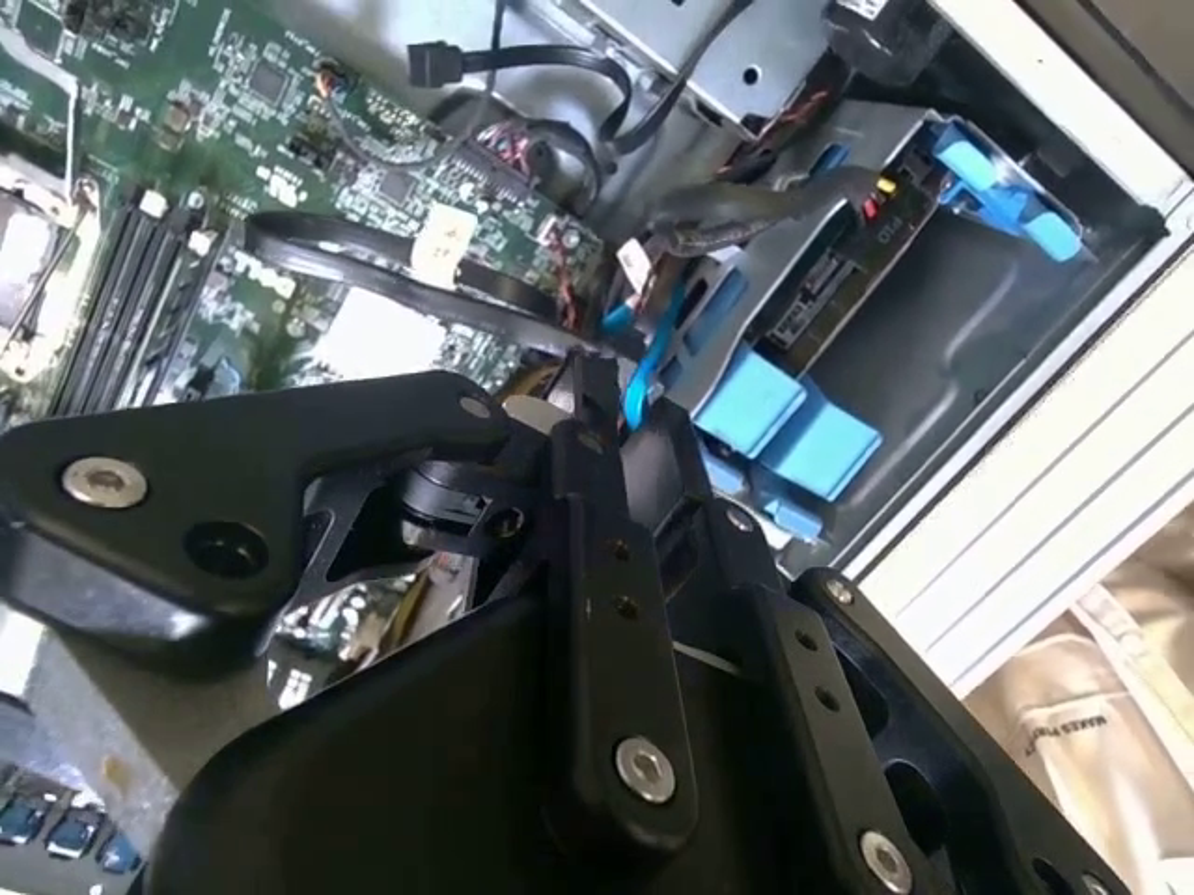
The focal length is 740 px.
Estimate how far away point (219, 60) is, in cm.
27.6
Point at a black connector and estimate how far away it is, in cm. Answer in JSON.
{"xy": [437, 64], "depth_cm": 25.5}
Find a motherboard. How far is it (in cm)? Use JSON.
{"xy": [180, 107], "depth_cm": 28.0}
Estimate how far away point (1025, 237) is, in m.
0.231
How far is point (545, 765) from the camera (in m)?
0.067
